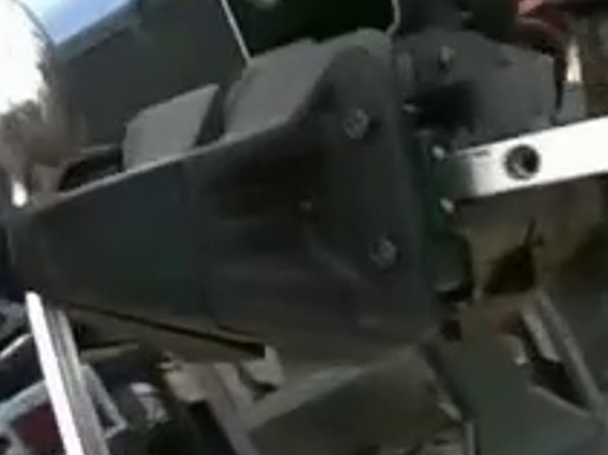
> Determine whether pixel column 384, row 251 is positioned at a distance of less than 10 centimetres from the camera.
no
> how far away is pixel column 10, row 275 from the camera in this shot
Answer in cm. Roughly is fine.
16
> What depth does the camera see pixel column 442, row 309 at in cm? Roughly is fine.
19
